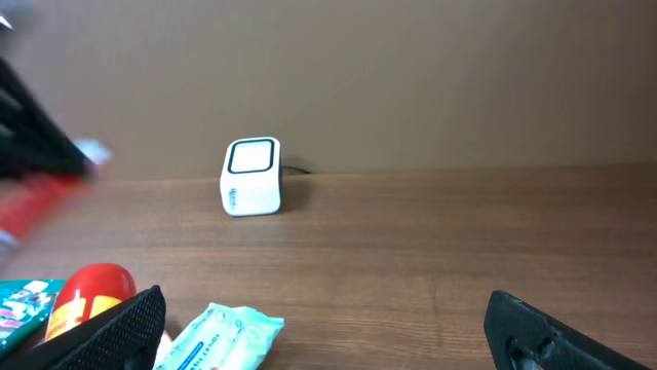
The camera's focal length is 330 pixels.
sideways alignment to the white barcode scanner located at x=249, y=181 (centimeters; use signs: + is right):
-11.6
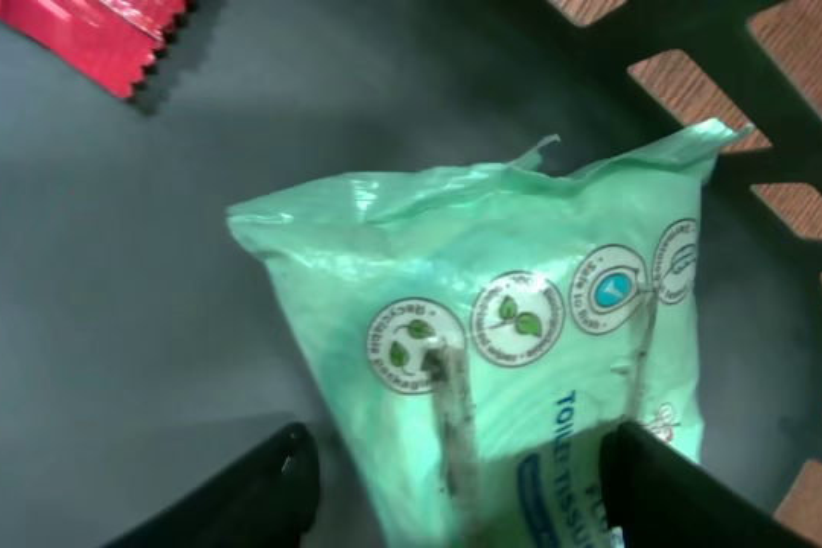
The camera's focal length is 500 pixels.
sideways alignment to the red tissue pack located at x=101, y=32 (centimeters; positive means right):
-5.5
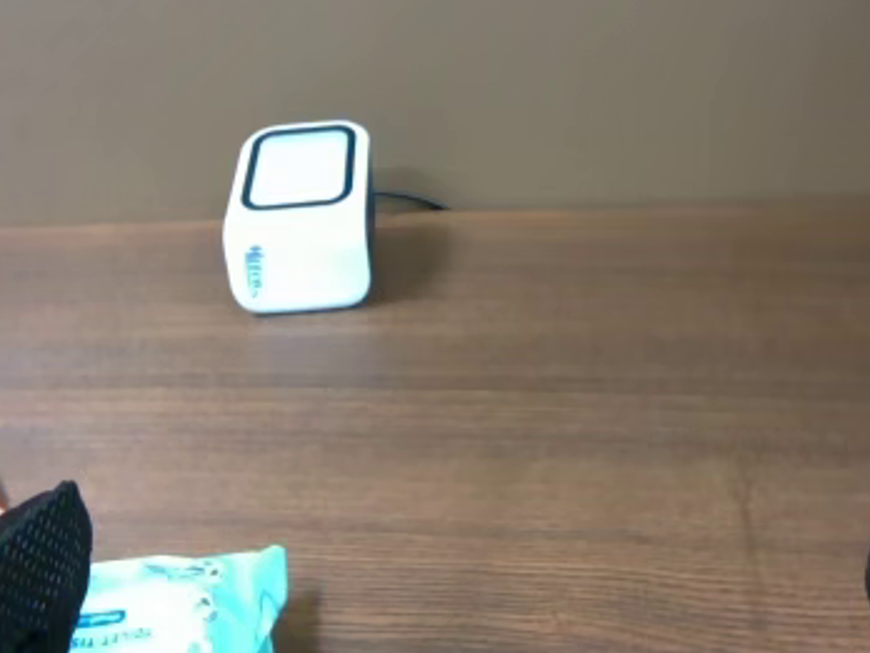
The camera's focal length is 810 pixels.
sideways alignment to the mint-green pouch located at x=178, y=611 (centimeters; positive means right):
-10.3
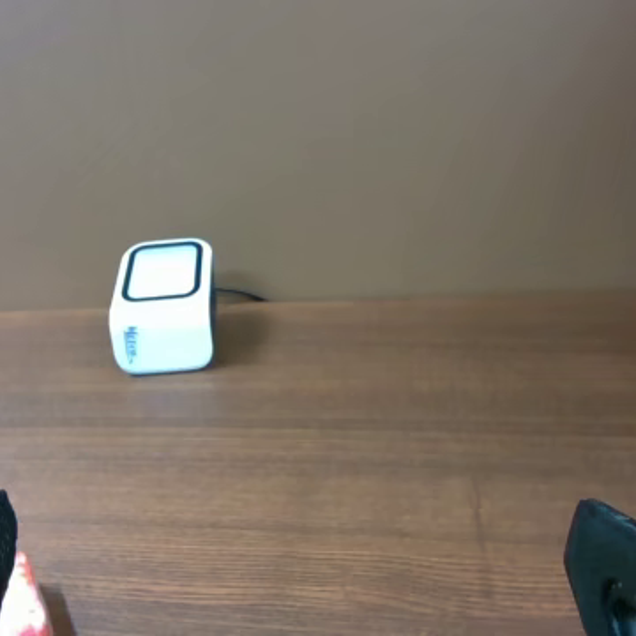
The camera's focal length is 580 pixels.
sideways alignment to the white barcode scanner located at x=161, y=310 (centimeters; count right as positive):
-11.6
